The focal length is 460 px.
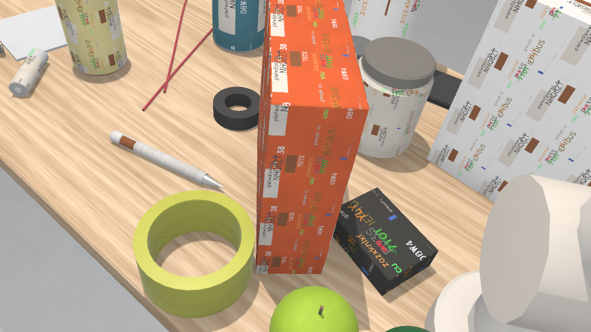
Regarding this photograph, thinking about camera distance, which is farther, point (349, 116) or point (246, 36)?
point (246, 36)

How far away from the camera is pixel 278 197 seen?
337 millimetres

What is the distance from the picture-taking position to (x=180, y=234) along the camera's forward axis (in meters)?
0.434

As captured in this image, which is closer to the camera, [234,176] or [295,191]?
[295,191]

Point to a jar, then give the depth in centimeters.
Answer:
(394, 93), 46.2 centimeters

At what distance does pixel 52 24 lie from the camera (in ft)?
2.106

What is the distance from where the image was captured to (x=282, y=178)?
1.059 feet

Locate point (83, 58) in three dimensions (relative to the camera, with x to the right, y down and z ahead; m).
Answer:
(-0.255, -0.130, 0.557)

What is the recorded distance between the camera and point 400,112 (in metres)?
0.478

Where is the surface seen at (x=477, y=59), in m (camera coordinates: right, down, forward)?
(0.172, -0.101, 0.437)

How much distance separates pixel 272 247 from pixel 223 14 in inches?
13.96

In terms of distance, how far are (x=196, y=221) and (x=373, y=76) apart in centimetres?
22.3

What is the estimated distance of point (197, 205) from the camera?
41.2 centimetres

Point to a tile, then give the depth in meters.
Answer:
(32, 32), 0.623 meters

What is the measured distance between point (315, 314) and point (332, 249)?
119 mm

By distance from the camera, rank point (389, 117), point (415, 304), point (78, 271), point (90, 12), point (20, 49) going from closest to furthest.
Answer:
point (415, 304), point (389, 117), point (90, 12), point (20, 49), point (78, 271)

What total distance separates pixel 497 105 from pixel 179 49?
0.416 metres

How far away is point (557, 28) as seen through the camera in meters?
0.377

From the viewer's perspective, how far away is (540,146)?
437 mm
